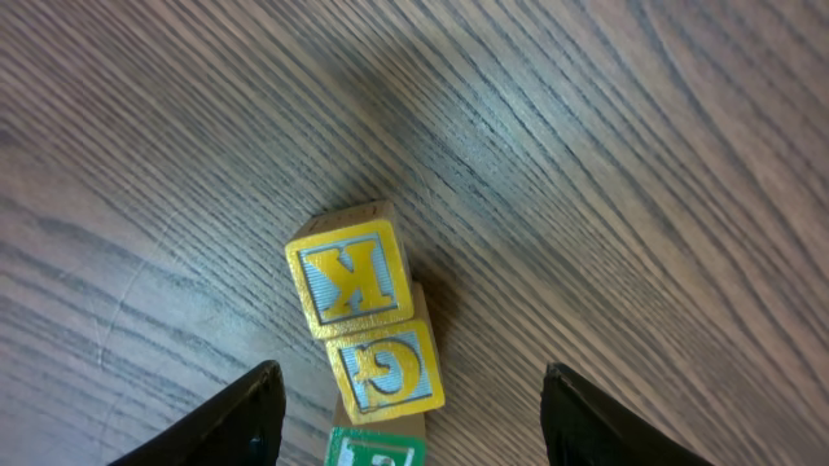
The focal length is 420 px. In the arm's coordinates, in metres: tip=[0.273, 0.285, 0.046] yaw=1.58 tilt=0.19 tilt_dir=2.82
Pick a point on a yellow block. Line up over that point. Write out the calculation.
Yellow block: pixel (343, 250)
Where the gripper would land: (405, 334)
Offset right in the picture ≈ -0.017 m
Offset up in the picture ≈ 0.025 m
Picture right, in the arm's axes = (cos(yaw), sin(yaw)) = (cos(1.58), sin(1.58)) = (-0.009, 1.000)
Picture up, in the arm's axes = (-sin(yaw), cos(yaw)) = (-1.000, -0.009)
Move = offset right × picture right + offset up × picture up = -0.017 × (-0.009, 1.000) + 0.025 × (-1.000, -0.009) = (-0.025, -0.017) m
Target = tip + move = (0.273, 0.285) + (-0.025, -0.017) = (0.248, 0.268) m
Length of the move = √((-0.025)² + (-0.017)²) = 0.030 m
Lined up to begin with (within 0.02 m)? 0.030 ≥ 0.02, so no
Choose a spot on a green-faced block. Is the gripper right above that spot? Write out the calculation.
Green-faced block: pixel (360, 447)
Where the gripper would land: (405, 334)
Offset right in the picture ≈ -0.014 m
Offset up in the picture ≈ -0.037 m
Picture right, in the arm's axes = (cos(yaw), sin(yaw)) = (cos(1.58), sin(1.58)) = (-0.009, 1.000)
Picture up, in the arm's axes = (-sin(yaw), cos(yaw)) = (-1.000, -0.009)
Move = offset right × picture right + offset up × picture up = -0.014 × (-0.009, 1.000) + (-0.037) × (-1.000, -0.009) = (0.037, -0.014) m
Target = tip + move = (0.273, 0.285) + (0.037, -0.014) = (0.310, 0.271) m
Length of the move = √(0.037² + (-0.014)²) = 0.040 m
Lined up (within 0.02 m)? 0.040 ≥ 0.02, so no
